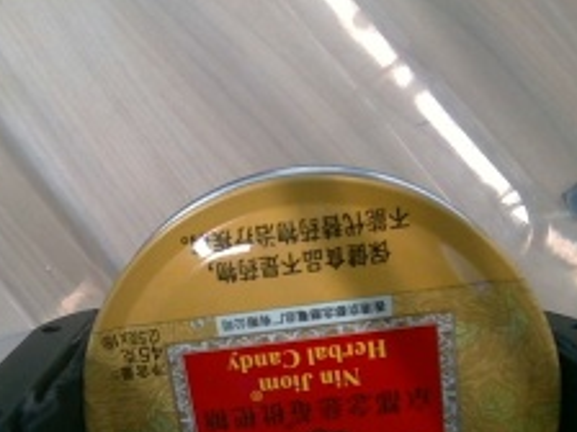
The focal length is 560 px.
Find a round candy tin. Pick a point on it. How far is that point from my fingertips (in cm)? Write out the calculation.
Where the fingertips would meet: at (303, 333), depth ≈ 11.2 cm
Round candy tin: at (323, 371), depth ≈ 6.9 cm
Forward = object depth - fingertip depth = 6.9 - 11.2 = -4.3 cm
Right of the fingertips ≈ -0.1 cm
Down from the fingertips ≈ 0.2 cm
Straight-line distance = sqrt(forward^2 + right^2 + down^2) = sqrt((-4.3)^2 + (-0.1)^2 + 0.2^2) = 4.3 cm
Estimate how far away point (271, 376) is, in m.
0.069
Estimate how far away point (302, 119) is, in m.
0.165
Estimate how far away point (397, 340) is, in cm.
6.7
